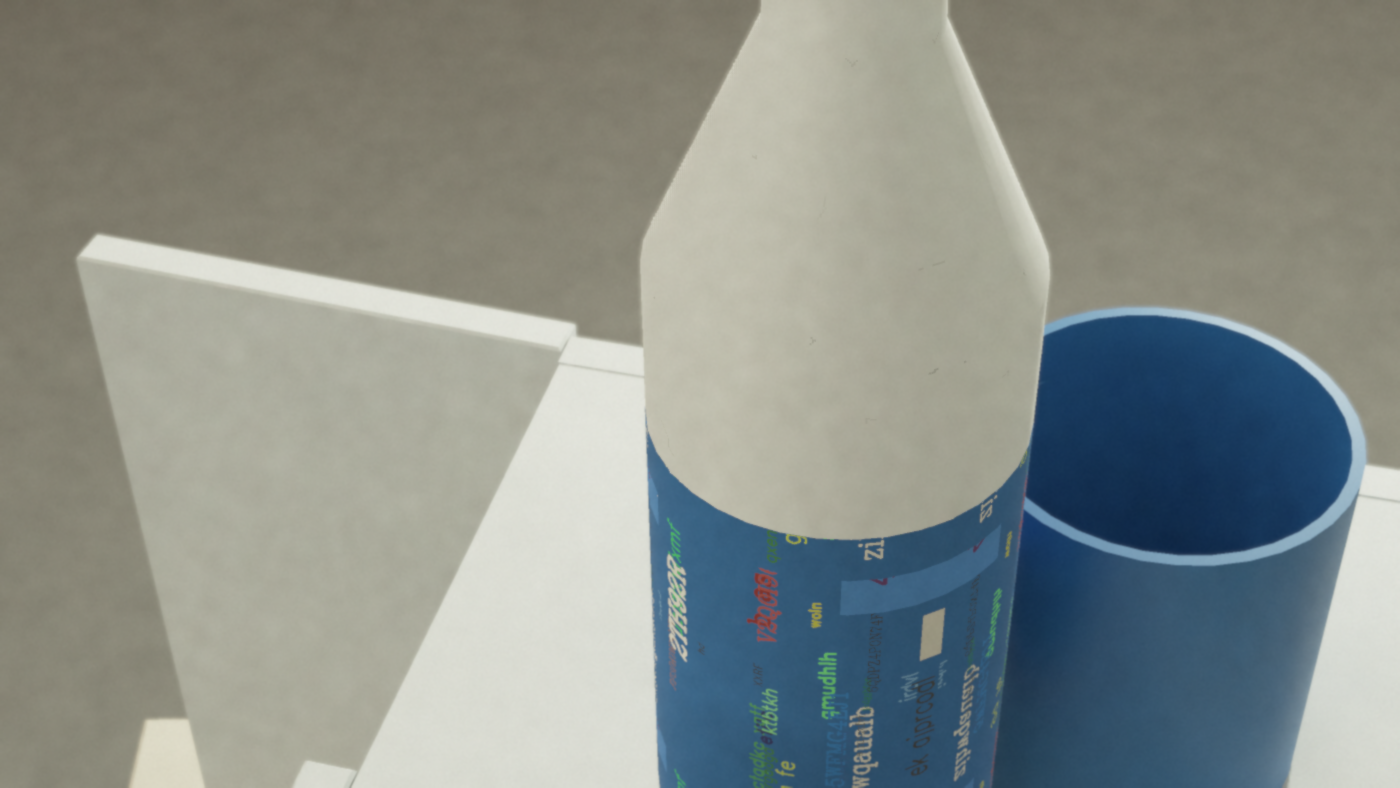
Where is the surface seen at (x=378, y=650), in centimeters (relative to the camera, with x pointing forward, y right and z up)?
(80.7, -11.8, -9.4)

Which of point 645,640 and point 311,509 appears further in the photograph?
point 311,509

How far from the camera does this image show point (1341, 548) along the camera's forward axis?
1.629 ft

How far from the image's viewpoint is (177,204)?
254.5 centimetres

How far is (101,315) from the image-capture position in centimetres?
73.8

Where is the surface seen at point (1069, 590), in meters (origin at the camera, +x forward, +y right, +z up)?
(0.487, 0.081, -0.043)

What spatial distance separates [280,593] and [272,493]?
0.168ft

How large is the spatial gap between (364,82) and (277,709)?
77.62 inches

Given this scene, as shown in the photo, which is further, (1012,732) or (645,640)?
(645,640)

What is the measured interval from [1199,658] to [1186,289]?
1.97 m

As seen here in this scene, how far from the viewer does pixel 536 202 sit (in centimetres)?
254.0

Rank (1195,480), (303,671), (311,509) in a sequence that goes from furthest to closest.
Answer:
(303,671), (311,509), (1195,480)

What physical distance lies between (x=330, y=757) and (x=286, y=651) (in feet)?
0.19

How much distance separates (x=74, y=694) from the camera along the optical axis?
197.5 cm

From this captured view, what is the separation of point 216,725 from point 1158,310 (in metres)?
0.47

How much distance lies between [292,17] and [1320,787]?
8.124ft

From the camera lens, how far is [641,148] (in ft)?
8.60

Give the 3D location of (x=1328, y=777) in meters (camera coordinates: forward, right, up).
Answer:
(0.553, 0.157, -0.096)

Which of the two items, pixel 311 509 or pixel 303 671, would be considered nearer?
pixel 311 509

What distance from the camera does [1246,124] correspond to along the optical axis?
8.680 ft

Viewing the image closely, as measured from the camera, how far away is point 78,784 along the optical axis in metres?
1.90

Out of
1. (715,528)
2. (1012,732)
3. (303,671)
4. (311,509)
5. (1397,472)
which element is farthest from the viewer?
(303,671)

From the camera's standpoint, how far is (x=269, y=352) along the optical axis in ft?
2.38
